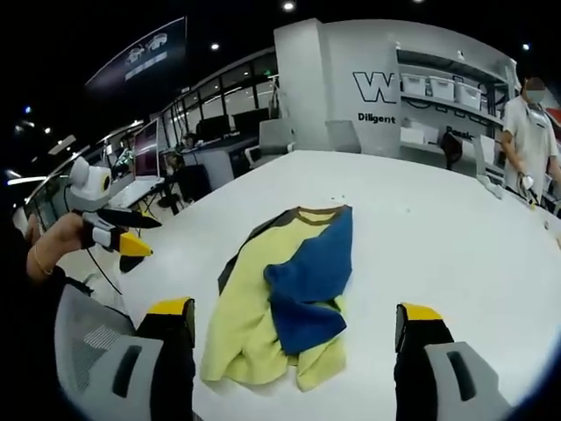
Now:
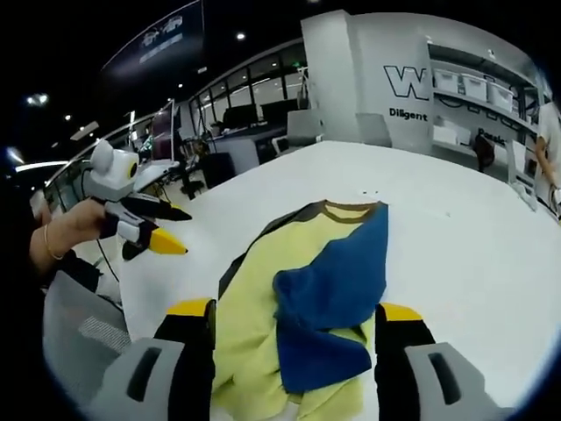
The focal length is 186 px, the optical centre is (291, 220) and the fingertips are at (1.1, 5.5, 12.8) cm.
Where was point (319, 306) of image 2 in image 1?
[301, 287]
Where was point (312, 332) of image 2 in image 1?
[300, 305]
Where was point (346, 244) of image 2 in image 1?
[318, 241]
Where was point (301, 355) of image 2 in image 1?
[293, 324]
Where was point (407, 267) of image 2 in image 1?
[370, 256]
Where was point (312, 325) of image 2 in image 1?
[298, 300]
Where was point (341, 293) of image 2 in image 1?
[317, 277]
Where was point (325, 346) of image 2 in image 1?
[311, 315]
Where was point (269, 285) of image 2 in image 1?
[260, 277]
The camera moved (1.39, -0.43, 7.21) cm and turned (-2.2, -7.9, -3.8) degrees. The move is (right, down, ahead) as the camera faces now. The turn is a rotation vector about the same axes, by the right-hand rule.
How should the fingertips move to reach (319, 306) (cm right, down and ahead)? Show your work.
Match in image 1: (301, 287)
Lens distortion: too large to triangulate
Depth ≈ 19.8 cm
Right of the camera ≈ 3.4 cm
Down from the camera ≈ 10.1 cm
From the fingertips = (right, down, depth) - fingertips = (3.4, 10.1, 19.8) - (1.1, 5.5, 12.8) = (2.3, 4.6, 7.0) cm
If I closed now, would that point be between the fingertips? no
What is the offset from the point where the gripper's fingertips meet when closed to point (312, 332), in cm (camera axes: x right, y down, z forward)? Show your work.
Match in image 1: (300, 305)
Lens distortion: too large to triangulate
Depth ≈ 15.7 cm
Right of the camera ≈ 2.1 cm
Down from the camera ≈ 11.1 cm
From the fingertips = (right, down, depth) - fingertips = (2.1, 11.1, 15.7) - (1.1, 5.5, 12.8) = (1.0, 5.6, 2.9) cm
If I closed now, would that point be between the fingertips? no
